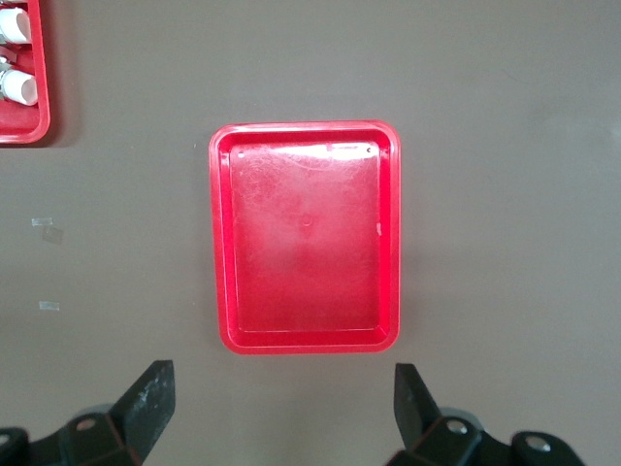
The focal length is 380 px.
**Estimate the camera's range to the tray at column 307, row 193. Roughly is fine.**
0.56m

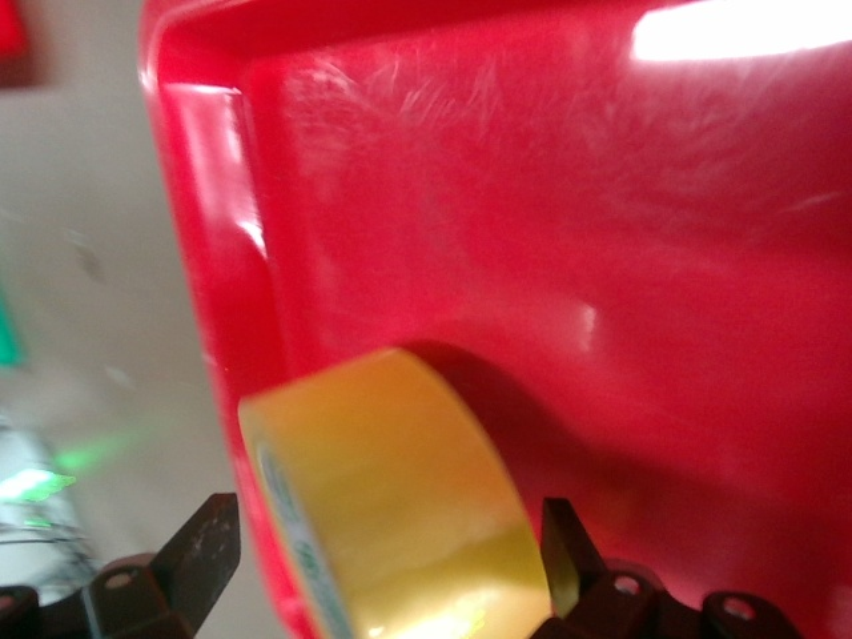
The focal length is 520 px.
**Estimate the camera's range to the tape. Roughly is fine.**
0.12m

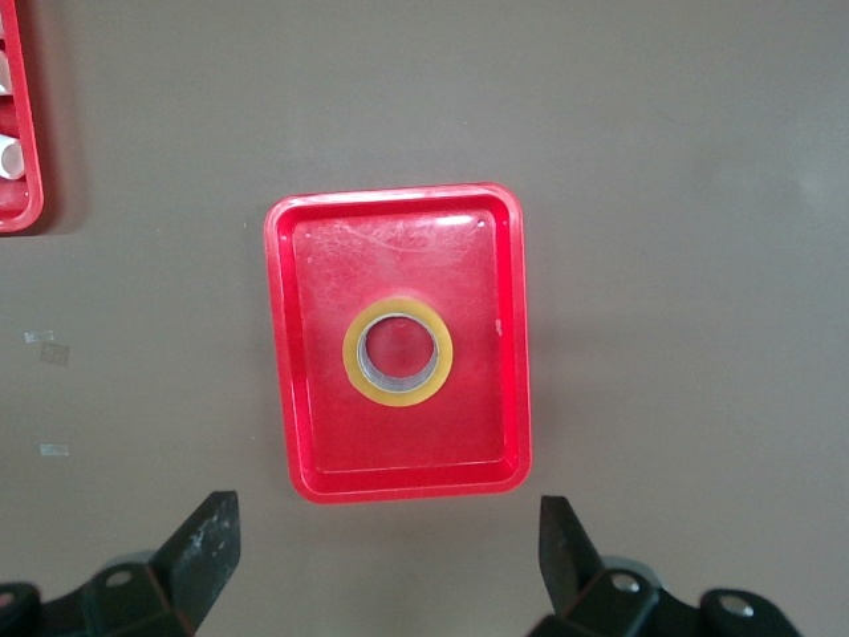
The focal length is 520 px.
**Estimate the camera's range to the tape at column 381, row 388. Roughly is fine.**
0.54m

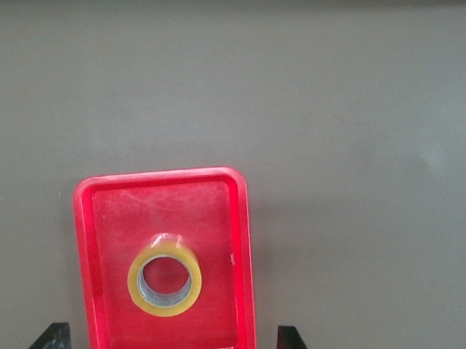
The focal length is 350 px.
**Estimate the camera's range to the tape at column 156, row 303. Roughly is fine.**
0.55m

